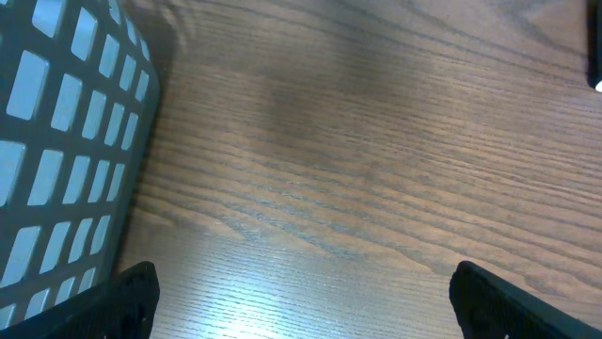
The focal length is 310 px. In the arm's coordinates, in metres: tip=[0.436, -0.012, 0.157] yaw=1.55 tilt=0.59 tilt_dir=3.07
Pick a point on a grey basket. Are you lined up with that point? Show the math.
Grey basket: pixel (80, 83)
Going straight down, the gripper lands at: (295, 236)
Error right in the image ≈ -0.109 m
Error up in the image ≈ 0.082 m
Image right, in the arm's axes = (cos(yaw), sin(yaw)) = (cos(1.55), sin(1.55)) = (0.021, 1.000)
Image up, in the arm's axes = (-sin(yaw), cos(yaw)) = (-1.000, 0.021)
Move = error right * image right + error up * image up = -0.109 * (0.021, 1.000) + 0.082 * (-1.000, 0.021) = (-0.084, -0.107) m
New position = tip + move = (0.436, -0.012) + (-0.084, -0.107) = (0.352, -0.119) m
Length of the move = sqrt((-0.084)^2 + (-0.107)^2) = 0.136 m
Lined up (within 0.02 m)? 0.136 >= 0.02, so no
